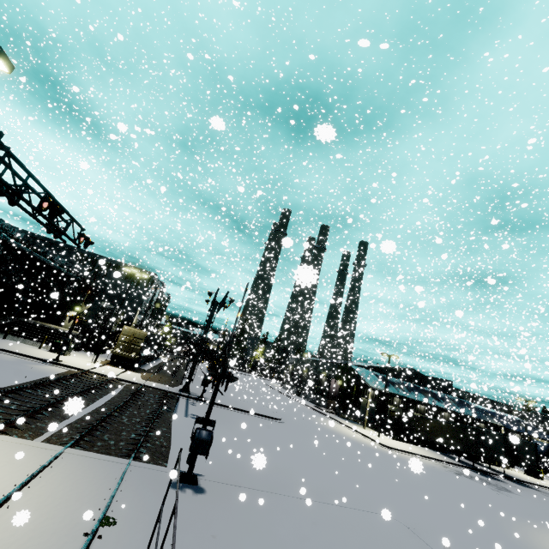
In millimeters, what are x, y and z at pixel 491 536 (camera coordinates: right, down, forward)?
(10338, 12508, 13102)

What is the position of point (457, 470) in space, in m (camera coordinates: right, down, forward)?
(18.54, 19.84, 27.78)

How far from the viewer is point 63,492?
23.0ft

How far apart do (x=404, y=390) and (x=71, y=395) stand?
137 ft

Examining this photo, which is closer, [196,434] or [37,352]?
[196,434]

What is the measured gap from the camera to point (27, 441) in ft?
29.1

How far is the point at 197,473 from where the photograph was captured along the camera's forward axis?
35.5ft

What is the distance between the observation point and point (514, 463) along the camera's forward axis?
3073 cm

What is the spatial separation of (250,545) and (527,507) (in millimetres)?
26659

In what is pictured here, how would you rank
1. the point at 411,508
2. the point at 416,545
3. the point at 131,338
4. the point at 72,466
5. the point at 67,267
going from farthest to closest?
the point at 67,267
the point at 131,338
the point at 411,508
the point at 416,545
the point at 72,466

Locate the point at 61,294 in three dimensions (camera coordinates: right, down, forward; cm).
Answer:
(-3048, 288, 3925)

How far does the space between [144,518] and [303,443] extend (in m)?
15.8

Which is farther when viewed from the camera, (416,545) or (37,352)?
(37,352)

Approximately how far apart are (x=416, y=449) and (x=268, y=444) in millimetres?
23780

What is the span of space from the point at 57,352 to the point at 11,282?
15.2 m

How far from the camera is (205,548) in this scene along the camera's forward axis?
6488 mm

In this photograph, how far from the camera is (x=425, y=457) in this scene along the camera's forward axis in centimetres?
2916

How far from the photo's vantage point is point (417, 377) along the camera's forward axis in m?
47.0

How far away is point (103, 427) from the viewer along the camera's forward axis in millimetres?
12227

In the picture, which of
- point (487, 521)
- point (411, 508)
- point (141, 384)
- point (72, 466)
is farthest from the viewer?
point (141, 384)

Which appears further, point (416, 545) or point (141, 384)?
point (141, 384)

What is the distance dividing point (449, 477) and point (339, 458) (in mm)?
12057

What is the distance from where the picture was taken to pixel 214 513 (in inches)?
315
